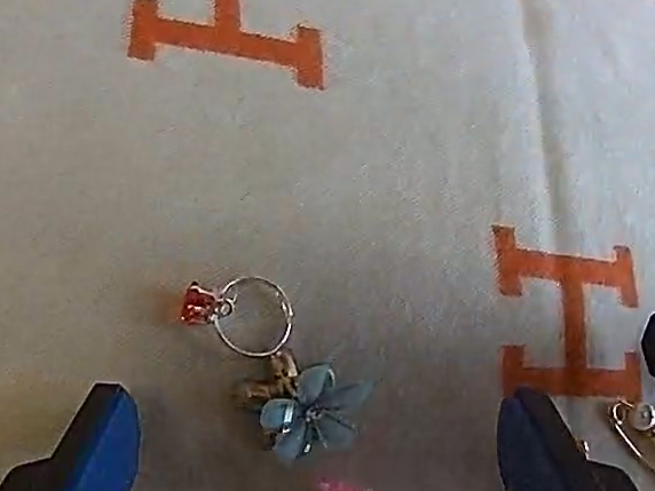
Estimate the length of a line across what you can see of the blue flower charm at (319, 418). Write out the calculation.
Real size: about 1.6 cm
Edges: (306, 369), (327, 447)
Size in pixels = sqrt((327 - 306)^2 + (447 - 369)^2) = 81 px
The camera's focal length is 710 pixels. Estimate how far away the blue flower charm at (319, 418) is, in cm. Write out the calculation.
Depth = focal length * real size / size in pixels = 710 * 1.6 / 81 = 14.0 cm
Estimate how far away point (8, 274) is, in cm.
12.7
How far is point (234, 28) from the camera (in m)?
0.159
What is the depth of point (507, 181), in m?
0.170
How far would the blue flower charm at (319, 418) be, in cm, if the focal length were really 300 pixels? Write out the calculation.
Depth = focal length * real size / size in pixels = 300 * 1.6 / 81 = 5.9 cm
